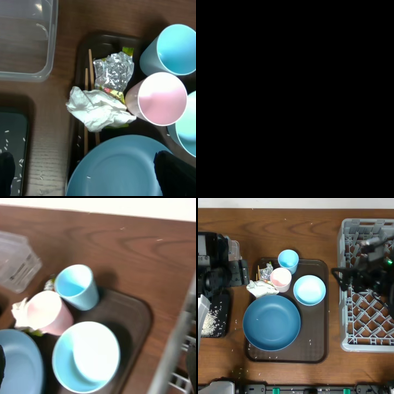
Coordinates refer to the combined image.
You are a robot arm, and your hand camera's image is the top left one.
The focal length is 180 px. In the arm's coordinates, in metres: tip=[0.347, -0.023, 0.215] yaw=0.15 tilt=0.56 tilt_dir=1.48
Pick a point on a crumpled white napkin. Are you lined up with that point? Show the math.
Crumpled white napkin: pixel (97, 109)
Going straight down, the gripper lands at: (66, 127)
Offset right in the image ≈ 0.049 m
Offset up in the image ≈ 0.034 m
Image right, in the arm's axes = (cos(yaw), sin(yaw)) = (cos(0.15), sin(0.15)) = (0.989, 0.149)
Image up, in the arm's axes = (-sin(yaw), cos(yaw)) = (-0.149, 0.989)
Move = offset right * image right + offset up * image up = 0.049 * (0.989, 0.149) + 0.034 * (-0.149, 0.989) = (0.043, 0.041) m
Target = tip + move = (0.347, -0.023) + (0.043, 0.041) = (0.390, 0.018) m
Length of the move = sqrt(0.043^2 + 0.041^2) = 0.059 m
Lined up (within 0.02 m)? 0.059 >= 0.02, so no
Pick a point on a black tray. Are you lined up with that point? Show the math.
Black tray: pixel (16, 125)
Going straight down, the gripper lands at: (66, 127)
Offset right in the image ≈ -0.085 m
Offset up in the image ≈ 0.004 m
Image right, in the arm's axes = (cos(yaw), sin(yaw)) = (cos(0.15), sin(0.15)) = (0.989, 0.149)
Image up, in the arm's axes = (-sin(yaw), cos(yaw)) = (-0.149, 0.989)
Move = offset right * image right + offset up * image up = -0.085 * (0.989, 0.149) + 0.004 * (-0.149, 0.989) = (-0.085, -0.009) m
Target = tip + move = (0.347, -0.023) + (-0.085, -0.009) = (0.262, -0.032) m
Length of the move = sqrt((-0.085)^2 + (-0.009)^2) = 0.085 m
Lined up (within 0.02 m)? 0.085 >= 0.02, so no
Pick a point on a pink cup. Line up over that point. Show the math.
Pink cup: pixel (160, 99)
Going straight down, the gripper lands at: (66, 127)
Offset right in the image ≈ 0.153 m
Offset up in the image ≈ 0.052 m
Image right, in the arm's axes = (cos(yaw), sin(yaw)) = (cos(0.15), sin(0.15)) = (0.989, 0.149)
Image up, in the arm's axes = (-sin(yaw), cos(yaw)) = (-0.149, 0.989)
Move = offset right * image right + offset up * image up = 0.153 * (0.989, 0.149) + 0.052 * (-0.149, 0.989) = (0.144, 0.074) m
Target = tip + move = (0.347, -0.023) + (0.144, 0.074) = (0.491, 0.051) m
Length of the move = sqrt(0.144^2 + 0.074^2) = 0.162 m
Lined up before moving (within 0.02 m)? 0.162 >= 0.02, so no
